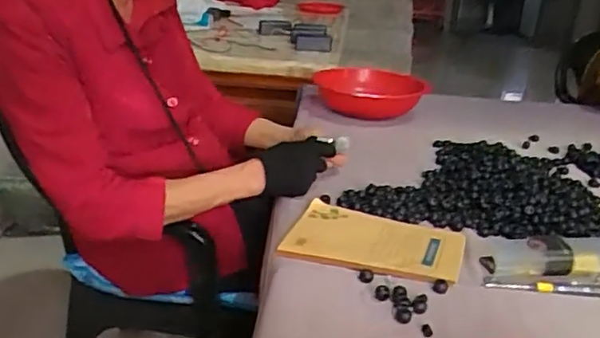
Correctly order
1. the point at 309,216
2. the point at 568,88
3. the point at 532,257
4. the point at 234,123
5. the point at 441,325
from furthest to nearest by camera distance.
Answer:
the point at 568,88 → the point at 234,123 → the point at 309,216 → the point at 532,257 → the point at 441,325

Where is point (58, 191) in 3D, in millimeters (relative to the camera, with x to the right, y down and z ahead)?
(-307, 29, 741)

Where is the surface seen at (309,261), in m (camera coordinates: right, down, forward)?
(0.012, 0.109, 0.687)

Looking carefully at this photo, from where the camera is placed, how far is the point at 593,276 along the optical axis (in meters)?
0.703

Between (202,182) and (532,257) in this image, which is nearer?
(532,257)

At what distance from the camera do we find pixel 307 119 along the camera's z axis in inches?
48.66

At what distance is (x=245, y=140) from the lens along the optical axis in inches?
42.61

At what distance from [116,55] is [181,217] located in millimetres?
256

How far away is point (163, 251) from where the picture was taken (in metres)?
0.922

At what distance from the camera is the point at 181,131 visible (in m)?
0.906

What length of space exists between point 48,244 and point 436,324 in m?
1.391

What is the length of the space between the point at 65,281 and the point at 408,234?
113.7 cm

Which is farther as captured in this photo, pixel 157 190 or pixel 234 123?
pixel 234 123

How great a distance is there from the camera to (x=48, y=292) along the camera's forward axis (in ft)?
5.165

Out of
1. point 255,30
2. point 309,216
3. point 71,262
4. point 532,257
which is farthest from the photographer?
point 255,30

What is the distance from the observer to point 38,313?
5.147 feet

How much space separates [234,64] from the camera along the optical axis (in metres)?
2.003

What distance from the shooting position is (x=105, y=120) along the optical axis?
0.808m

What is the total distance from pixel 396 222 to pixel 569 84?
1.272 metres

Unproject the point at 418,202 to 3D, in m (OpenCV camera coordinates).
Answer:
(0.174, 0.050, 0.857)

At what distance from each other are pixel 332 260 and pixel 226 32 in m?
1.889

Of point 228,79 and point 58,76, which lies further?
point 228,79

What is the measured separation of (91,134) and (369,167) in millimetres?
453
